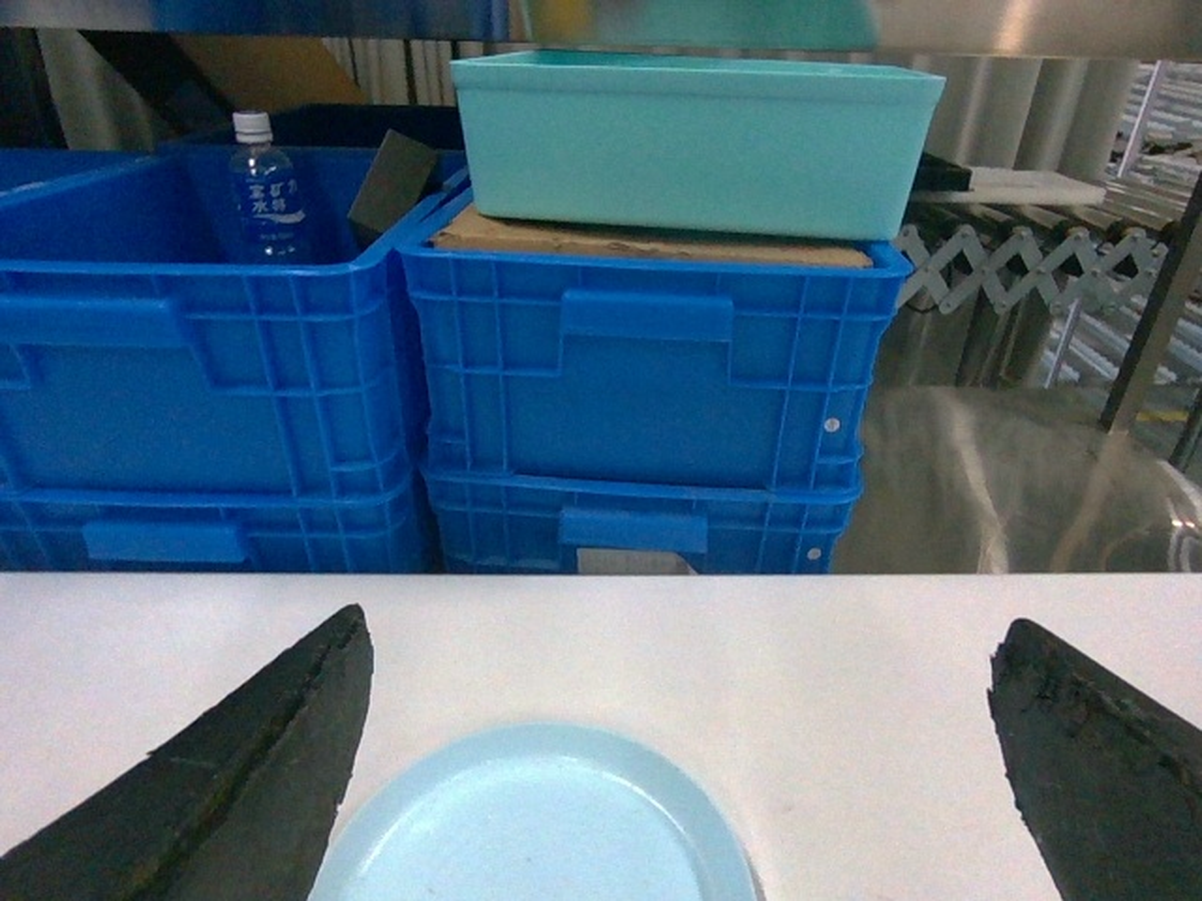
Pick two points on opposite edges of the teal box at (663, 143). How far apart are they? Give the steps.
Physical size ~ 29.8 cm
Opposite edges: (465, 134), (921, 155)
Apparent size = sqrt((921 - 465)**2 + (155 - 134)**2) = 456 px
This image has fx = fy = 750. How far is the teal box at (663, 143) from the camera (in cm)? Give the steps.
Distance from the camera = focal length * physical size / apparent size = 750 * 29.8 / 456 = 49.0 cm
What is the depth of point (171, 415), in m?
0.463
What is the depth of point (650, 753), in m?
0.375
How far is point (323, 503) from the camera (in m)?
0.491
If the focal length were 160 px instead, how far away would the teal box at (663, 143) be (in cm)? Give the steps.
Distance from the camera = focal length * physical size / apparent size = 160 * 29.8 / 456 = 10.5 cm
